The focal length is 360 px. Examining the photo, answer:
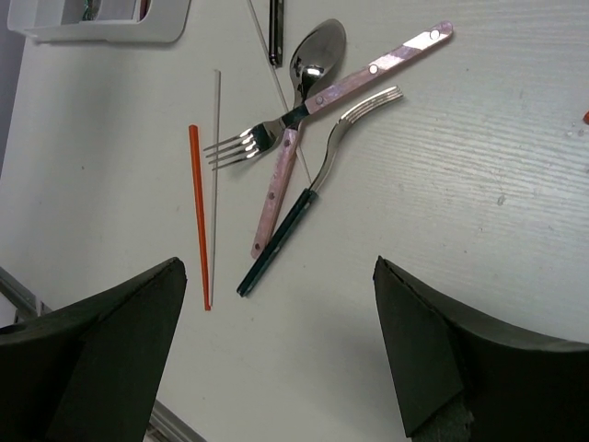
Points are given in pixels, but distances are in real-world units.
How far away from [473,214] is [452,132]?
0.190ft

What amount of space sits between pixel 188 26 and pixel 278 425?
0.409 m

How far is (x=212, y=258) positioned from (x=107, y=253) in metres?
0.179

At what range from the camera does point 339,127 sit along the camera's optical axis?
27.7cm

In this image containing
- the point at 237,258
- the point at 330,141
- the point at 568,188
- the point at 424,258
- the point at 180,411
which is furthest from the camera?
the point at 180,411

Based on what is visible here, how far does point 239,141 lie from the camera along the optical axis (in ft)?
1.128

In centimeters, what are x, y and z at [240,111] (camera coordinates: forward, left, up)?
(34.3, 5.2, 10.9)

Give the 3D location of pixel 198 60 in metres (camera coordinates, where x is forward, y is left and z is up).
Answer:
(0.377, 0.102, 0.175)

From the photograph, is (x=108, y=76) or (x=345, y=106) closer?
(x=345, y=106)

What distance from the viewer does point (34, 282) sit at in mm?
540

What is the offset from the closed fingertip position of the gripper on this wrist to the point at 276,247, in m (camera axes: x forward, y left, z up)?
(0.156, 0.009, -0.001)

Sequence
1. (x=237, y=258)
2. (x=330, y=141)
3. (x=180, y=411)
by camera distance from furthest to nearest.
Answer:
(x=180, y=411) → (x=237, y=258) → (x=330, y=141)

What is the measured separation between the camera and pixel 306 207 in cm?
29.7

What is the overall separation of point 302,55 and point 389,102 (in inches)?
3.52

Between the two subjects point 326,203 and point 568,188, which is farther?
point 326,203

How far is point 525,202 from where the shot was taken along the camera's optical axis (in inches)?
8.72

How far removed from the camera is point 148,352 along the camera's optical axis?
4.38 inches

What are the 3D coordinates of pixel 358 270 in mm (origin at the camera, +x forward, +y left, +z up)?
(276, -49, -33)

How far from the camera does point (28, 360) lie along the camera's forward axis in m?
0.061

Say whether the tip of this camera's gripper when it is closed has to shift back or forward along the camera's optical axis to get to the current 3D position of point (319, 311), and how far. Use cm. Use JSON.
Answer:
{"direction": "forward", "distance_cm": 14.1}

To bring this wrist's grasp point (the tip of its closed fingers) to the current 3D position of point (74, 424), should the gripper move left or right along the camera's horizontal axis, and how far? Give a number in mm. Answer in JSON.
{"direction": "left", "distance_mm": 41}

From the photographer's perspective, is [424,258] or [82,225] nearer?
[424,258]

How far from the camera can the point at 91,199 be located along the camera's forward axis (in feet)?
1.538

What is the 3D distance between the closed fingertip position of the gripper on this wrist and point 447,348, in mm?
82

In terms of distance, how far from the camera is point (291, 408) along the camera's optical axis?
0.300 m

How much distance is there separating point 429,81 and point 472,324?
22.1cm

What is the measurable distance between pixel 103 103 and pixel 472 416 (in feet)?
1.724
